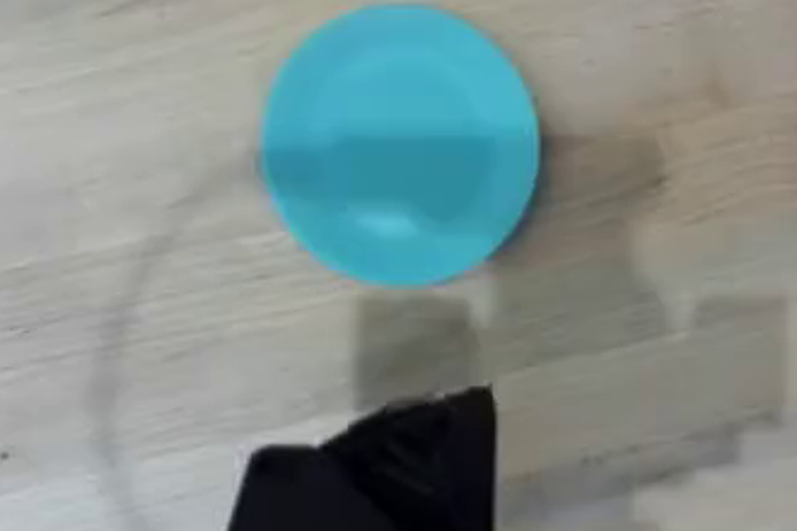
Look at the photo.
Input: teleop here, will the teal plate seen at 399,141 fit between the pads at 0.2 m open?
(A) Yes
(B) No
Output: A
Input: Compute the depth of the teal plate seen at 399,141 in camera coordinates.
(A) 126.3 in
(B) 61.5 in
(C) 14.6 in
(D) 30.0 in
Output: C
